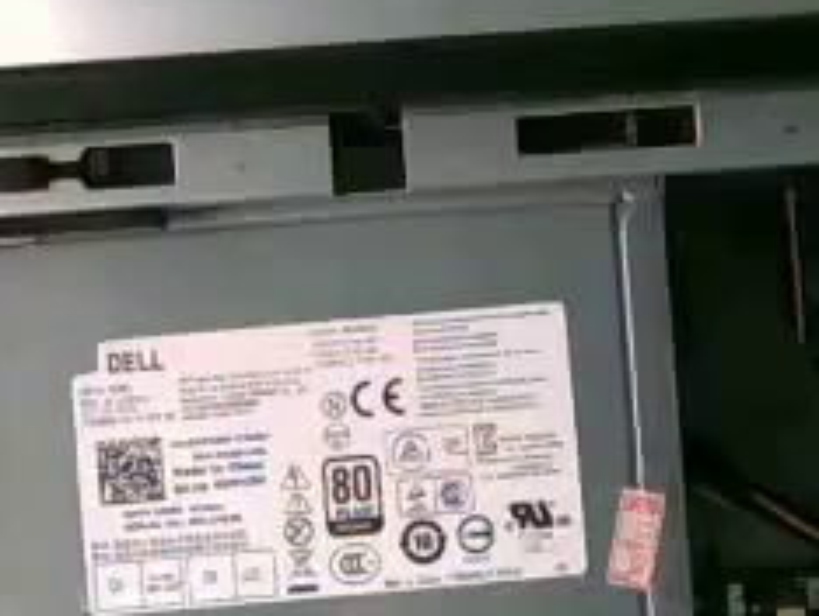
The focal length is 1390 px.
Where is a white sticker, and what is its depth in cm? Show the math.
Position in the image: (355, 453)
Edge pixels: (82, 482), (577, 437)
Size in the image = √((577 - 82)² + (482 - 437)²) = 497 px
True size ≈ 7.7 cm
Distance from the camera = focal length · true size / size in the image = 1390 · 7.7 / 497 = 21.5 cm
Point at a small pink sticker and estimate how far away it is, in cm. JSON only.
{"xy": [635, 554], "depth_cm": 21.5}
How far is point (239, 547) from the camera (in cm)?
21.4
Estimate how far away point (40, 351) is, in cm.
21.4
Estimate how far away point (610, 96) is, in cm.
20.8
